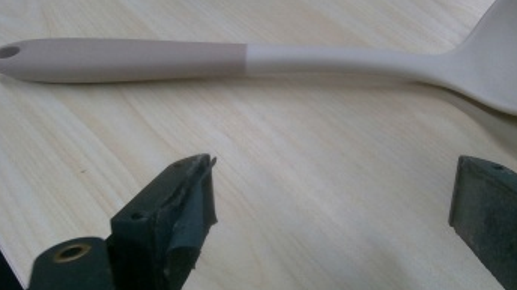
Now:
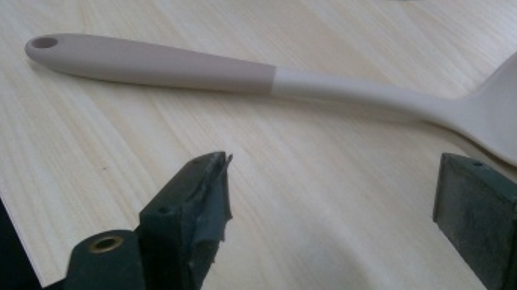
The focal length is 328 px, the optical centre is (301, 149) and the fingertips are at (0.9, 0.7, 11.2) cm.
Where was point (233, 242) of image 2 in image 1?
[223, 229]
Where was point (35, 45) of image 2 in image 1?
out of view
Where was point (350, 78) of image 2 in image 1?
[327, 47]
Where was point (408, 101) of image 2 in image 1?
[391, 62]
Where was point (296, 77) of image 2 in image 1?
[270, 52]
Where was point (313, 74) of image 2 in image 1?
[287, 47]
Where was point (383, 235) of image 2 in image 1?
[380, 203]
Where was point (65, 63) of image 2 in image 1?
[31, 71]
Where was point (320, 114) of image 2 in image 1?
[301, 89]
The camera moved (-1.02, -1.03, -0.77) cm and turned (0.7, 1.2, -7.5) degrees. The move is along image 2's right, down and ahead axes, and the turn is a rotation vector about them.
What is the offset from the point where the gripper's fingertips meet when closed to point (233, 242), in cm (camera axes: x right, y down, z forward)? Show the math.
Match in image 1: (223, 229)
Lens distortion: small
With the camera's turn undone = (223, 229) rotated by (-0.7, -1.2, 7.5) degrees = (205, 222)
Disparity in x = 205 - 233 = -28 px
Pixels from centre = 205 - 301 = -96 px
Depth = (focal length × move right - pixels from centre × move ahead) / disparity = (328 × (-1.02) - (-96) × (-0.77)) / (-28) = (-334.56 - 73.92) / (-28) = -408.48 / (-28) = 14.6 cm
Right of the camera = (x - centre x) × depth / focal length = (233 - 301) × 14.6 / 328 = -3.0 cm
Down from the camera = (y - centre y) × depth / focal length = (242 - 149) × 14.6 / 328 = 4.1 cm
Offset = (right, down, depth) - fingertips = (-3.0, 4.1, 14.6) - (0.9, 0.7, 11.2) = (-3.9, 3.4, 3.4) cm
Would closing now pinch that exact spot? no
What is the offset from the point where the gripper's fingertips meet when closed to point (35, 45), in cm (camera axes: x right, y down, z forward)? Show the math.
Match in image 1: out of view, so can't triangulate
Depth ≈ 16.7 cm
Right of the camera ≈ -13.7 cm
Down from the camera ≈ -5.4 cm
Offset = (right, down, depth) - fingertips = (-13.7, -5.4, 16.7) - (0.9, 0.7, 11.2) = (-14.6, -6.1, 5.5) cm
Would closing now pinch that exact spot? no
